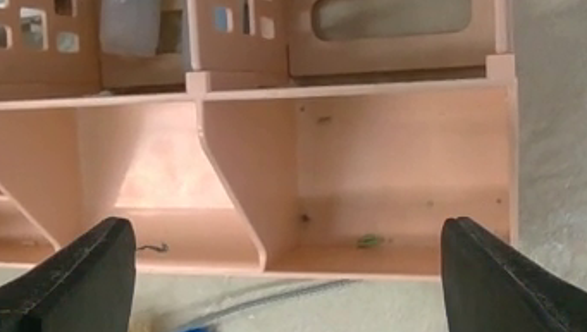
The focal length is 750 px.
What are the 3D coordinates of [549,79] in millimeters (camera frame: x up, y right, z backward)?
(30, 90, -260)

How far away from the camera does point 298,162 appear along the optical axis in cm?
28.7

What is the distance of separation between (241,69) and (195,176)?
0.057 metres

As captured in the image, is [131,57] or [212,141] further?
[131,57]

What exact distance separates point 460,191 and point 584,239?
0.151ft

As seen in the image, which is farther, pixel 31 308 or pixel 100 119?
pixel 100 119

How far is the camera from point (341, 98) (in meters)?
0.280

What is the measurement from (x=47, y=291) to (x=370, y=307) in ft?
0.655

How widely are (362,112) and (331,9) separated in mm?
40

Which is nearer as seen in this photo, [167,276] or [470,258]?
[470,258]

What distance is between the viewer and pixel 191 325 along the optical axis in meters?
0.308

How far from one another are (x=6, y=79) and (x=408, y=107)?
14.0 centimetres

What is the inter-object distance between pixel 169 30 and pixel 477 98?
121mm

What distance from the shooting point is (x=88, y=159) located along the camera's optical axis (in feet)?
0.938

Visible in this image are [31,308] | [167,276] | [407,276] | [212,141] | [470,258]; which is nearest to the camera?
[31,308]

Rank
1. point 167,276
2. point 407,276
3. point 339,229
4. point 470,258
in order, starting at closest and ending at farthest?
point 470,258, point 407,276, point 339,229, point 167,276

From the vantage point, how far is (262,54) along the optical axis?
0.831ft

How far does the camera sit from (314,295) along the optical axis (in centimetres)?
29.4

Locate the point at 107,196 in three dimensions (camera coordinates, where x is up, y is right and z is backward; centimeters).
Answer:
(-1.2, -7.1, -28.6)

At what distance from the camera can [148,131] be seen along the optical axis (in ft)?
0.913

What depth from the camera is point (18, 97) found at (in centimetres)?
25.0

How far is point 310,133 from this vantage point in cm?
28.5

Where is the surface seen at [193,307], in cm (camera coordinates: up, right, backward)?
(-5.8, -4.1, -31.0)
